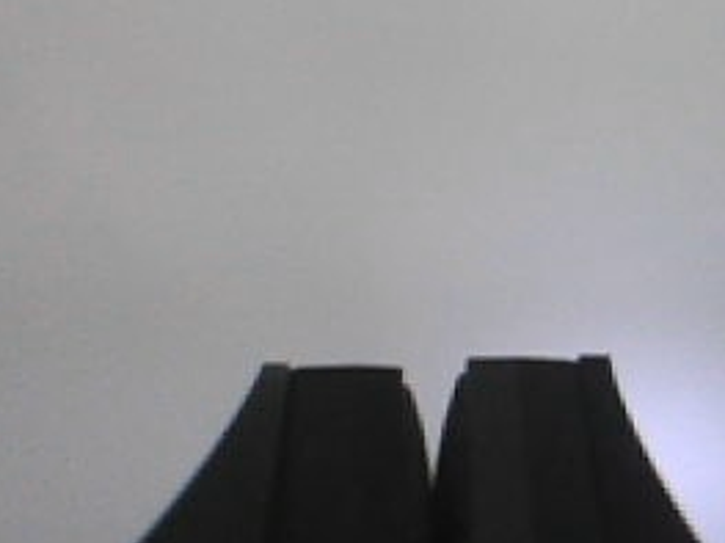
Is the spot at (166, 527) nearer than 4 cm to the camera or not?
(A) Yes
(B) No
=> (B) No
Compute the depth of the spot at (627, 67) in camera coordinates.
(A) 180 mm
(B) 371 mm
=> (B) 371 mm
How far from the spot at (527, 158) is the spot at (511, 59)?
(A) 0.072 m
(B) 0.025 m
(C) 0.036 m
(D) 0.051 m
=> (C) 0.036 m
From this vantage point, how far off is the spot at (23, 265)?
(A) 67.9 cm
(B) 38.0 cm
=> (B) 38.0 cm
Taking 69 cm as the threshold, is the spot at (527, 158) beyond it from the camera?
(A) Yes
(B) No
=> (B) No
